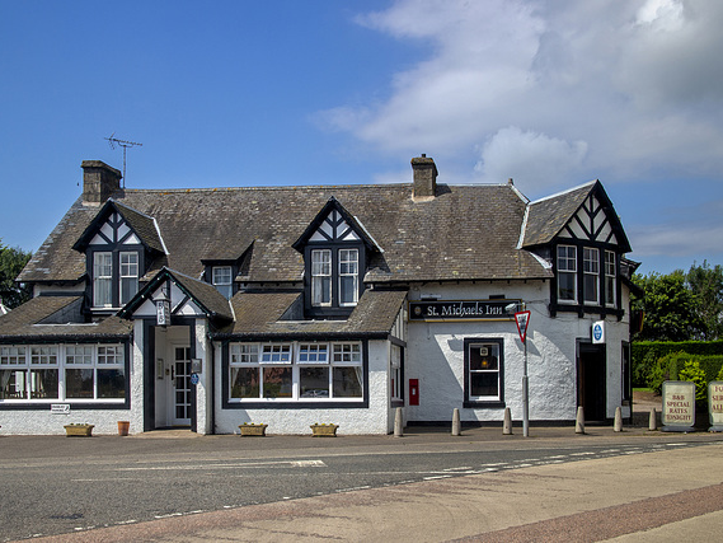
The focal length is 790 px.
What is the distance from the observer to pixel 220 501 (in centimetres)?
1141

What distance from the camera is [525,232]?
29044 millimetres

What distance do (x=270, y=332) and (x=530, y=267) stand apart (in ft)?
30.5

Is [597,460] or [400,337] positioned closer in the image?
[597,460]

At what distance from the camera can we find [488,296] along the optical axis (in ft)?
90.7

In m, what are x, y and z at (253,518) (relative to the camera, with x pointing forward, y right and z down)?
(10.19, -1.40, 3.20)

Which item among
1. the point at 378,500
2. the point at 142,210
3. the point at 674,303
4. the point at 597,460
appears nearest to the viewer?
the point at 378,500

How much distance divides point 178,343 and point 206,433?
13.5 ft

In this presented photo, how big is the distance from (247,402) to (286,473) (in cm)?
1070

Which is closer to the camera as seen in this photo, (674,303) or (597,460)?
(597,460)

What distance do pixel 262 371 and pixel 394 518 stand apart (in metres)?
15.5

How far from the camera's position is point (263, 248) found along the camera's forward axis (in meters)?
30.0

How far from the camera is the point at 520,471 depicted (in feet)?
47.4

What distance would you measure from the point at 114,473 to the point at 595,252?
1924 cm

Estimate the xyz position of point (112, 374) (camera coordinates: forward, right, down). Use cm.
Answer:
(2593, -824, 341)

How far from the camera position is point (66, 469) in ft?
52.1

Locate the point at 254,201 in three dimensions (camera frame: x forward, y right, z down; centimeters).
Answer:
(3268, -444, -291)

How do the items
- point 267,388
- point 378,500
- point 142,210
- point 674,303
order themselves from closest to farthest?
point 378,500 < point 267,388 < point 142,210 < point 674,303

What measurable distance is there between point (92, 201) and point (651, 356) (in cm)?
3393

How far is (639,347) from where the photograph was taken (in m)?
49.1

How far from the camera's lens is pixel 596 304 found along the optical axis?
92.5 feet

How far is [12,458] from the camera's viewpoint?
1909cm

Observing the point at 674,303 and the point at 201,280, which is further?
the point at 674,303
